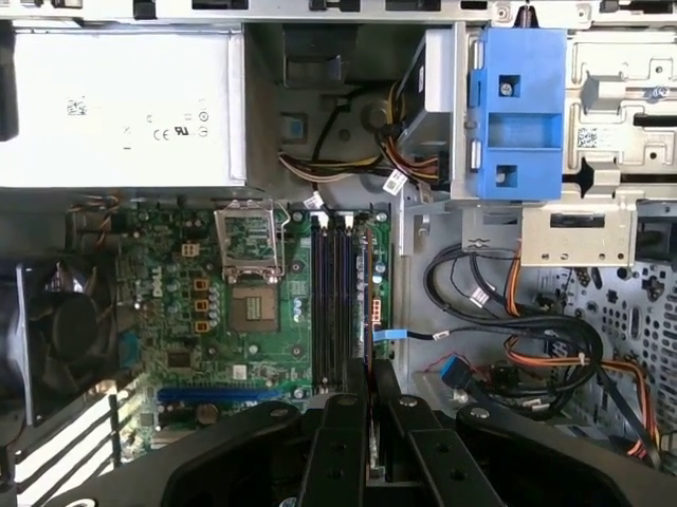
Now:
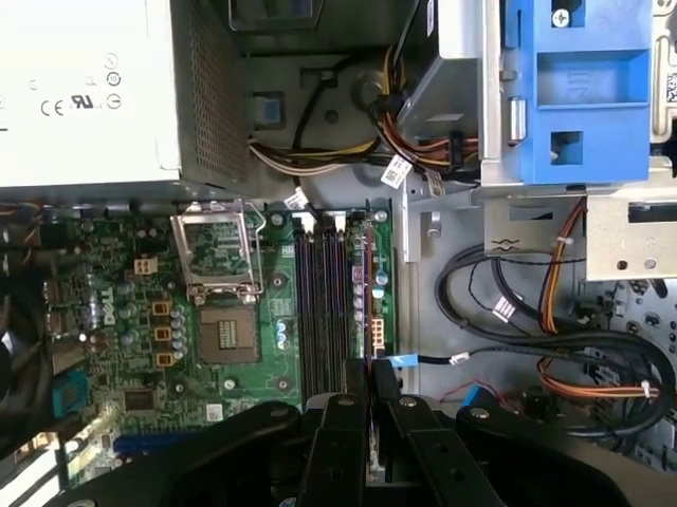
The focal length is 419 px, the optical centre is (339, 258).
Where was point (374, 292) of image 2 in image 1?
[374, 278]
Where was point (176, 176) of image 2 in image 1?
[242, 184]
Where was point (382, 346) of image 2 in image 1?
[378, 322]
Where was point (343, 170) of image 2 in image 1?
[352, 178]
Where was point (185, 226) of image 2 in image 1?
[225, 219]
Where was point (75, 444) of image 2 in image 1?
[126, 393]
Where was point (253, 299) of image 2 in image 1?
[275, 280]
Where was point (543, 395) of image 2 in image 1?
[507, 366]
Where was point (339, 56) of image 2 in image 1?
[352, 86]
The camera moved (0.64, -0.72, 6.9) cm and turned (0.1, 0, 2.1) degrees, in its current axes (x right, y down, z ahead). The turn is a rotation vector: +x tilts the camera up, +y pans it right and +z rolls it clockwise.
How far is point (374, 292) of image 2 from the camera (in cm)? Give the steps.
In image 1: (374, 278)
Lens distortion: small
With the camera's turn undone = (374, 278) rotated by (-0.1, 0, -2.1) degrees = (375, 277)
Disparity in y = 277 - 292 = -15 px
Pixels from centre = 277 - 258 = 19 px
Depth = (focal length * move down - pixels from centre * move ahead) / disparity = (419 * (-0.72) - 19 * 6.9) / (-15) = (-301.68 - 131.1) / (-15) = -432.78 / (-15) = 28.9 cm
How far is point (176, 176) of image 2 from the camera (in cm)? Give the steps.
In image 1: (242, 184)
Lens distortion: small
With the camera's turn undone = (242, 184) rotated by (-0.1, 0, -2.1) degrees = (239, 188)
Disparity in x = 239 - 176 = 63 px
Pixels from centre = 239 - 339 = -100 px
Depth = (focal length * move right - pixels from centre * move ahead) / disparity = (419 * 0.64 - (-100) * 6.9) / 63 = (268.16 - (-690)) / 63 = 958.16 / 63 = 15.2 cm
